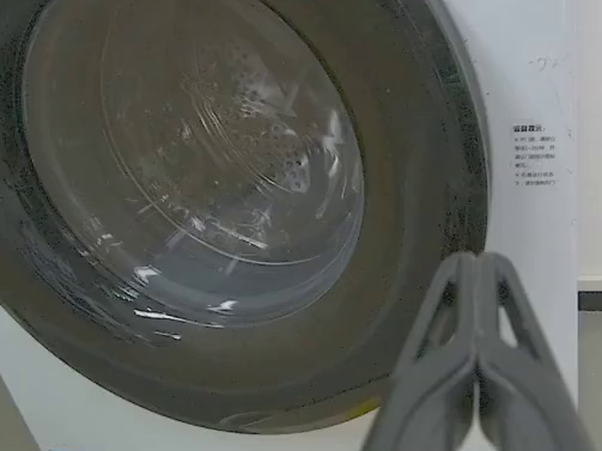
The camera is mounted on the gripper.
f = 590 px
Input: Tell me how far it is between pixel (279,38) and pixel (192,275). Measure in centimetres.
Output: 25.4
Input: From this vantage point, how far off is pixel (382,2), in centimetres?
Output: 34.8
Input: Which one is deeper in the image, pixel (279,38) or pixel (41,298)?
Output: pixel (41,298)
Input: Could you estimate how far pixel (2,182) is from the camera, in centimetres?
Output: 58.2
